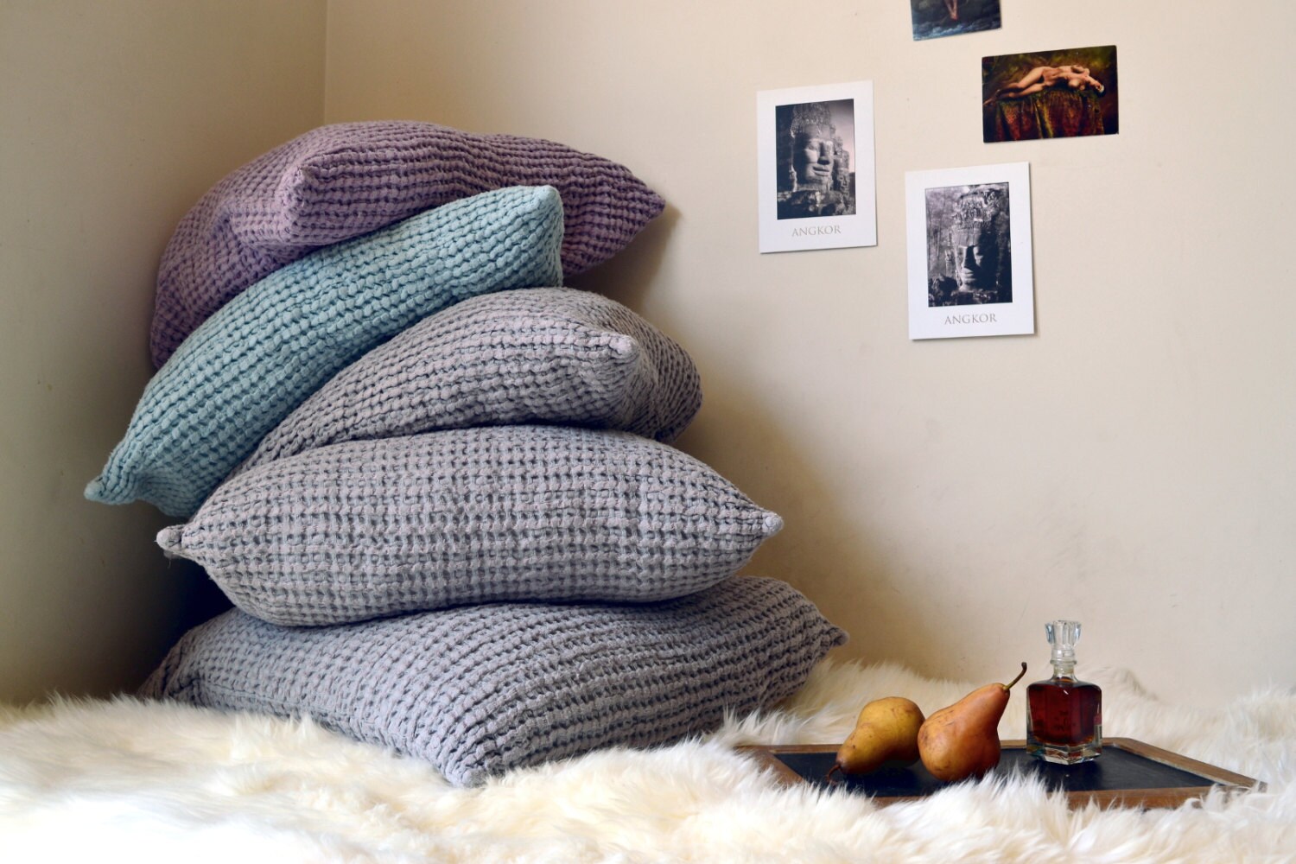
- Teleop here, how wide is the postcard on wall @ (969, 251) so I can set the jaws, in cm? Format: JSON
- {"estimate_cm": 11.8}
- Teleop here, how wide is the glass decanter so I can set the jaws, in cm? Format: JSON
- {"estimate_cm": 5.4}
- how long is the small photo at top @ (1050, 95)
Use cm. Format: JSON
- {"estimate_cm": 13.3}
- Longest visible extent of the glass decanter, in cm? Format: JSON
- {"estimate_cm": 10.4}
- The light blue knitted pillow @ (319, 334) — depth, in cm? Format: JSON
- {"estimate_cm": 116.9}
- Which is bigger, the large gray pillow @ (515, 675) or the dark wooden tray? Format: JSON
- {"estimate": "large gray pillow"}
